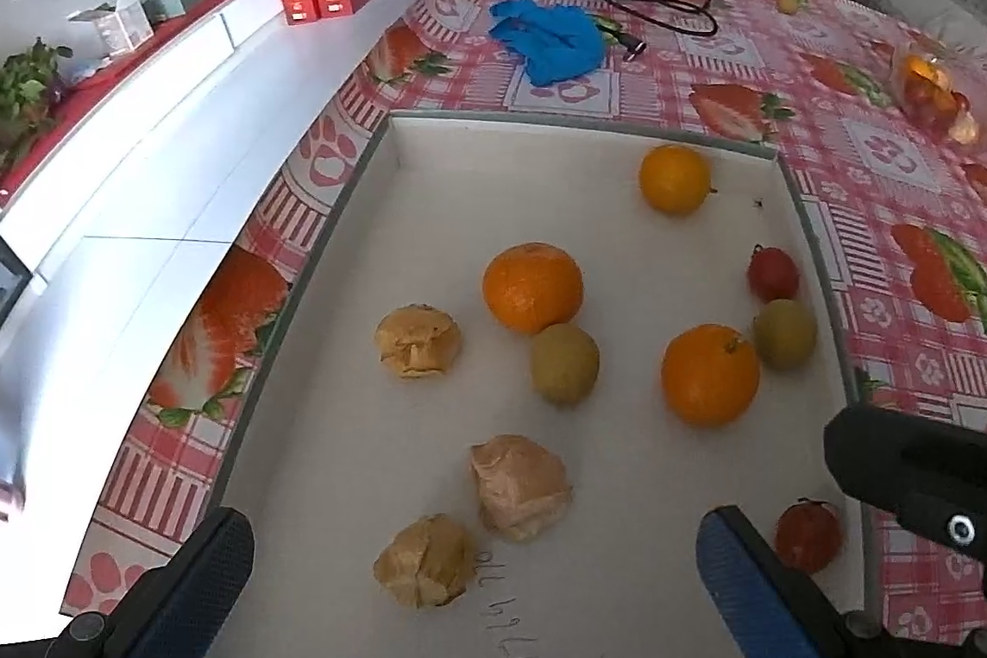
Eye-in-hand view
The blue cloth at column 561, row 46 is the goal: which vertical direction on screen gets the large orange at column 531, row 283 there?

up

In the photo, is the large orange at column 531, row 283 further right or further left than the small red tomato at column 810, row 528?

left

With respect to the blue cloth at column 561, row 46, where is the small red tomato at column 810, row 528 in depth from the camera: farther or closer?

closer

